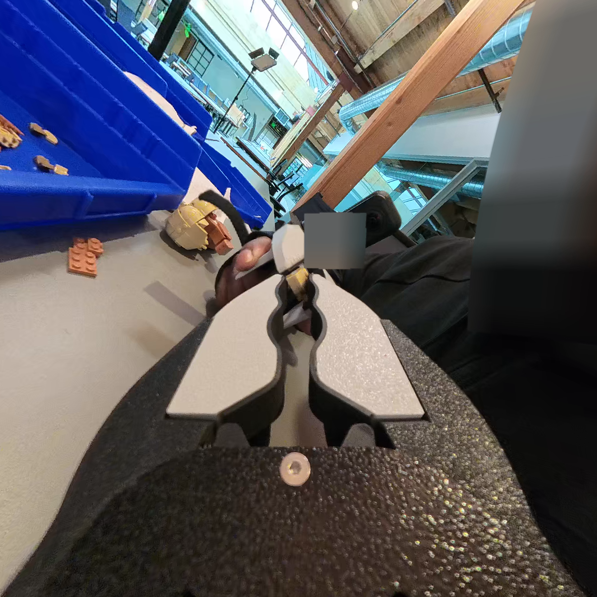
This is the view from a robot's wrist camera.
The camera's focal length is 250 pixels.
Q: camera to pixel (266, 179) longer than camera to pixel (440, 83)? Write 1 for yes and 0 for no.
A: 1
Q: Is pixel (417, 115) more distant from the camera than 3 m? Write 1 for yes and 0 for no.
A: 0
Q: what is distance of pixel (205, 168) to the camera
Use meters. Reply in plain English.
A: About 0.67 m from the camera.
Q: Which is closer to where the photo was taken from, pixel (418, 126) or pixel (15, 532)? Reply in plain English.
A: Closer: pixel (15, 532)
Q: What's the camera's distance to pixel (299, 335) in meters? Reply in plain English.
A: About 0.37 m from the camera.
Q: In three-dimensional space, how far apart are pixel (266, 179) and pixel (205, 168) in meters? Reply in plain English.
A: ~3.36 m
